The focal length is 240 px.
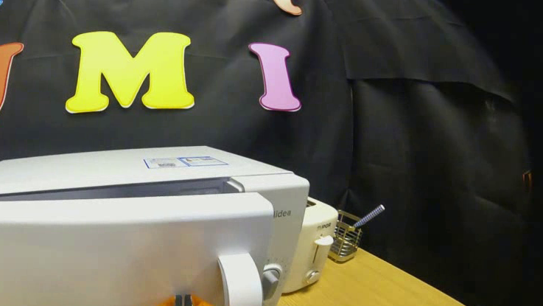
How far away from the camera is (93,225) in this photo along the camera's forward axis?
0.271ft

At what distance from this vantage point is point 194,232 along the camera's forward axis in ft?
0.364

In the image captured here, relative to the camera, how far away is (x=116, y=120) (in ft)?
1.549

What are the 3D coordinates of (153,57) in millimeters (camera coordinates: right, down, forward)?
(-283, -308, 534)

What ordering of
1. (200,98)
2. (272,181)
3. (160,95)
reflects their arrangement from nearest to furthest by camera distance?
(272,181) < (160,95) < (200,98)

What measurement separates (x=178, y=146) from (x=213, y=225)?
50.5 cm

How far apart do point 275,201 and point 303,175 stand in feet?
2.164

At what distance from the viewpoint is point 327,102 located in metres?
0.905

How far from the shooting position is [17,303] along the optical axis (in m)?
0.047

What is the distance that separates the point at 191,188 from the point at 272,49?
0.747 m

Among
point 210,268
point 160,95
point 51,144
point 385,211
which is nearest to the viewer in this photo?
point 210,268

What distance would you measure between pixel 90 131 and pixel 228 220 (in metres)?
0.508

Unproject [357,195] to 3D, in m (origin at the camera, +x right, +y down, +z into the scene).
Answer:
(0.383, 0.184, 0.965)

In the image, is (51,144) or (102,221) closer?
(102,221)

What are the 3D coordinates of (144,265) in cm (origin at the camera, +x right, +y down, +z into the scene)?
(-6.4, 6.7, 9.7)

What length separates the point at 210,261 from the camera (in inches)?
4.61

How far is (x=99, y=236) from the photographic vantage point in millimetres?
84

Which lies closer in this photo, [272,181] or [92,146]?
[272,181]

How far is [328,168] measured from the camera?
0.904m

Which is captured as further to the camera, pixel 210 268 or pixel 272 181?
pixel 272 181

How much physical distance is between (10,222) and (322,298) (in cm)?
42.5

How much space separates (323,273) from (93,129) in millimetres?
622

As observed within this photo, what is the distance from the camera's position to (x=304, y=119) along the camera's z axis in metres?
0.833
